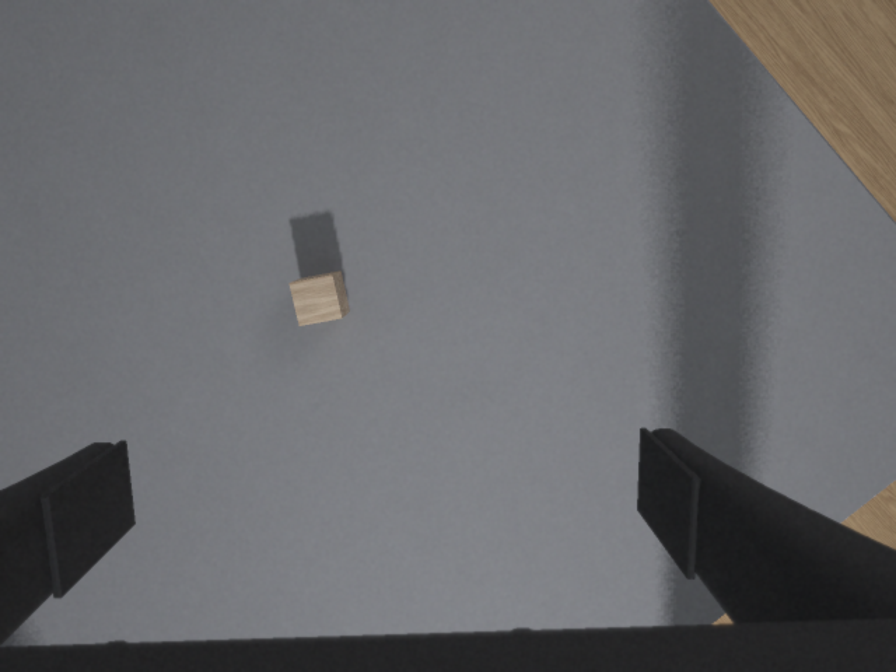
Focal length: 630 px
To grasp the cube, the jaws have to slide left.
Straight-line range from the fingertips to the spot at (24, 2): 41.2 centimetres.
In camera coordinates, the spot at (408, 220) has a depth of 39.4 centimetres.
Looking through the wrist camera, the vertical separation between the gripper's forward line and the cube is 0.7 centimetres up.
